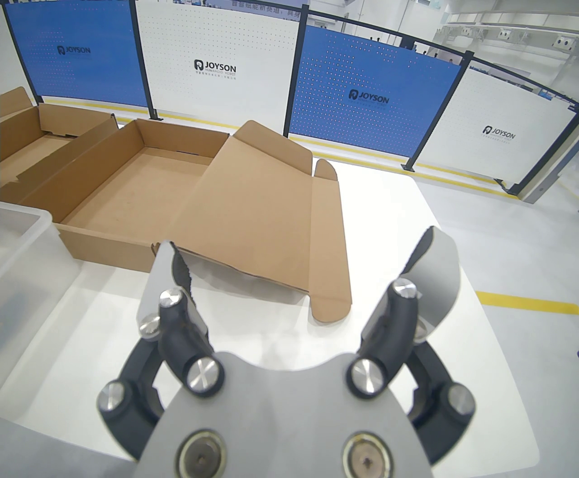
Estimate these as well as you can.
estimated depth of the spot at (91, 185): 370mm
the spot at (259, 242) distance to camera: 319mm
real distance the spot at (320, 150) to the spot at (259, 242): 2244mm
depth reading for the spot at (490, 284): 1396mm
farther of the spot at (129, 375) and the spot at (408, 143): the spot at (408, 143)
closer to camera (the spot at (320, 150) vs the spot at (312, 250)): the spot at (312, 250)
